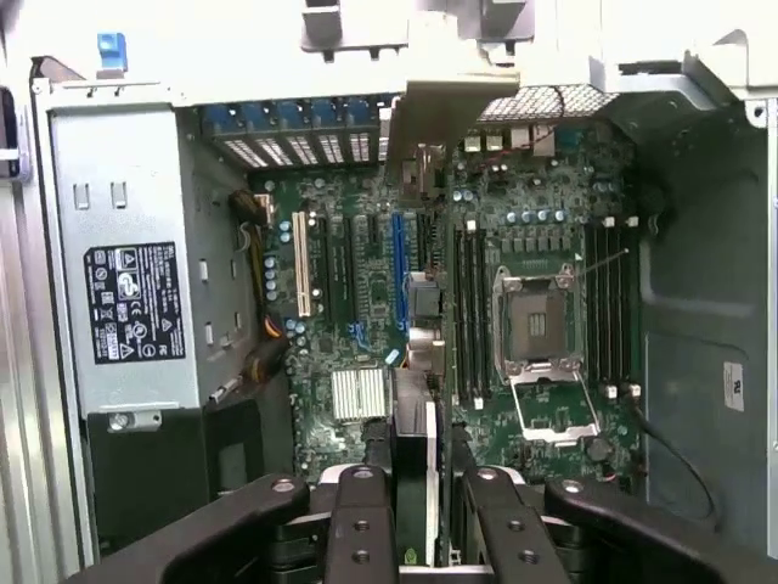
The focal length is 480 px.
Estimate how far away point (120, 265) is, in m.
0.258
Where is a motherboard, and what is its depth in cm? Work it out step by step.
Position in the image: (536, 282)
Opposite edges: (272, 318), (635, 299)
Size in the image = √((635 − 272)² + (318 − 299)²) = 363 px
Actual size ≈ 31.2 cm
Depth = focal length × actual size / size in the image = 480 × 31.2 / 363 = 41.3 cm
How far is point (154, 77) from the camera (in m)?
0.253
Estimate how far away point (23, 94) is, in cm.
25.3
